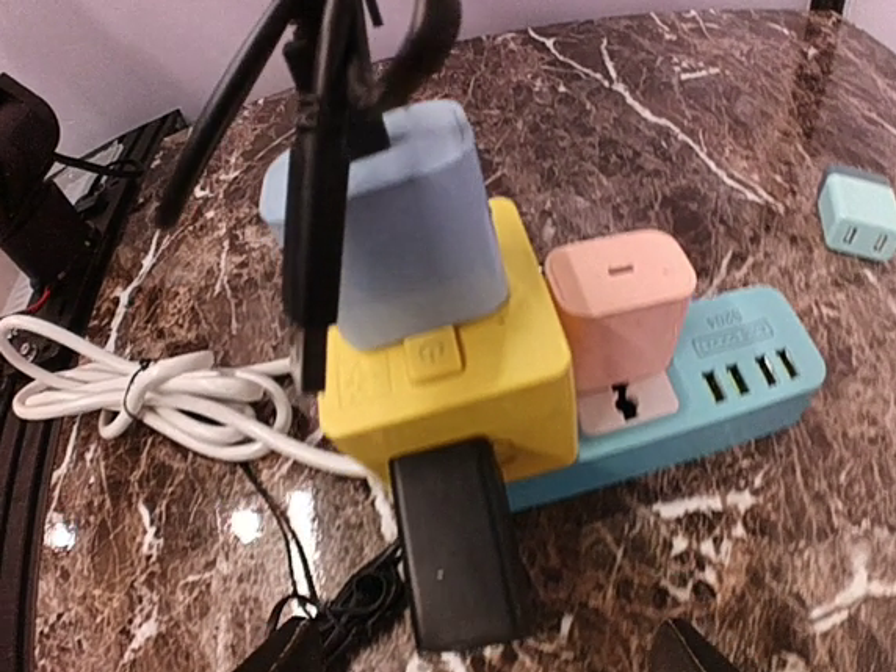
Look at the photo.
Which direction, left or right, should a viewer glance to move from the pale blue adapter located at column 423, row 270 over to the teal power strip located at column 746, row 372 in this picture?
[A] right [B] left
[A]
Working right-to-left across the frame, which of the teal power strip and the pale blue adapter gets handled last, the teal power strip or the pale blue adapter?
[A] the teal power strip [B] the pale blue adapter
[B]
If this image loads line by line from the top down, which of the pale blue adapter or the teal power strip appears on screen first?
[A] the teal power strip [B] the pale blue adapter
[B]
In a depth map coloured red for near and blue for far, would the pale blue adapter be redder than the teal power strip?
[A] no [B] yes
[B]
Leaving out the nearer of the teal power strip and the pale blue adapter to the camera, is the pale blue adapter the one left?
[A] no [B] yes
[A]
